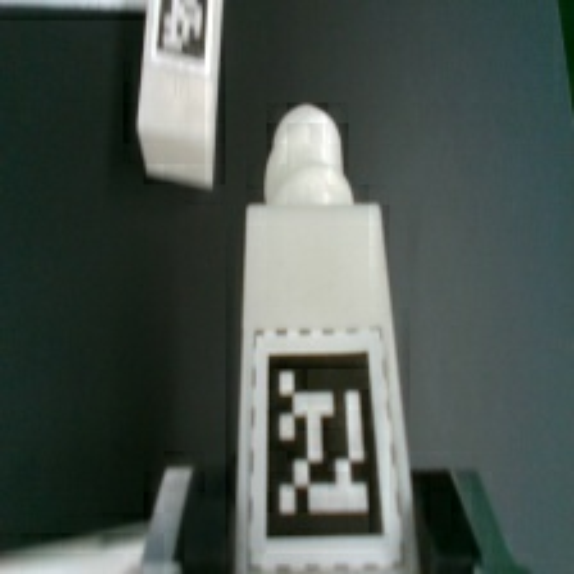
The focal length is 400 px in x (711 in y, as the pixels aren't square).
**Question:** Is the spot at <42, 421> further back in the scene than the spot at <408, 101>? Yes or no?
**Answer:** No.

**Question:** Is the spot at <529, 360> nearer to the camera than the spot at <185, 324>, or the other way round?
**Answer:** The spot at <185, 324>.

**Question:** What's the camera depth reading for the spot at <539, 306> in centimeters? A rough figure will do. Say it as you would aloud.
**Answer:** Twenty-two centimetres.

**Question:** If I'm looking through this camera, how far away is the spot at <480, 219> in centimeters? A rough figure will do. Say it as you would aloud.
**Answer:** Twenty-two centimetres.

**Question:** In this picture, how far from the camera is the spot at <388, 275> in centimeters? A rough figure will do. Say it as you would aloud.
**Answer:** Twenty-one centimetres.

